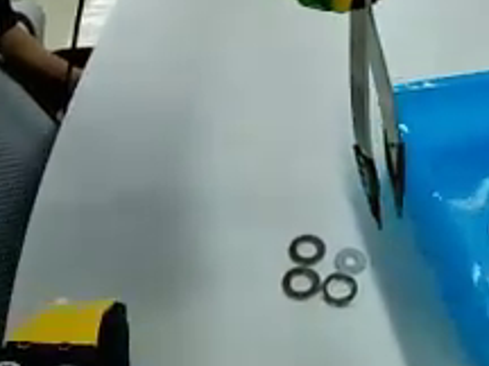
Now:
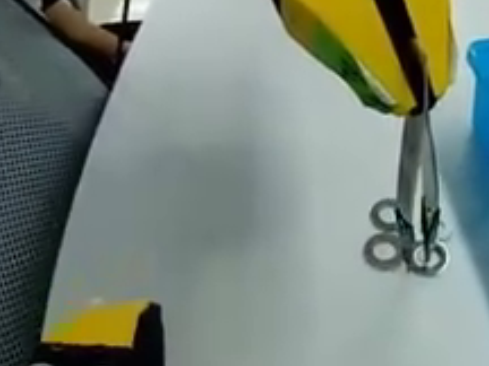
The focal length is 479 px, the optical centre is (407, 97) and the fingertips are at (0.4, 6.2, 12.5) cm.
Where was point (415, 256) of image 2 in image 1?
[329, 288]
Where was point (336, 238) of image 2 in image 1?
[258, 271]
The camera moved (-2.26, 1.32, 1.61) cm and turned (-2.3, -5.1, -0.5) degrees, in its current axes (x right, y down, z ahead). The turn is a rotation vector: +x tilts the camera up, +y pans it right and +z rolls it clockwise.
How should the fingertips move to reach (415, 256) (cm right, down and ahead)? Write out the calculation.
Match in image 1: (329, 288)
Lens distortion: too large to triangulate
Depth by eye ~ 20.7 cm
Right of the camera ~ 0.4 cm
Down from the camera ~ 7.2 cm
Offset = (right, down, depth) - fingertips = (0.4, 7.2, 20.7) - (0.4, 6.2, 12.5) = (0.0, 1.0, 8.2) cm
Between the fingers? no
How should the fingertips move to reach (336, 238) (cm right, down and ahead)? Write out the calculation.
Match in image 1: (258, 271)
Lens distortion: too large to triangulate
Depth by eye ~ 21.5 cm
Right of the camera ~ -3.3 cm
Down from the camera ~ 6.6 cm
Offset = (right, down, depth) - fingertips = (-3.3, 6.6, 21.5) - (0.4, 6.2, 12.5) = (-3.7, 0.4, 9.0) cm
Between the fingers? no
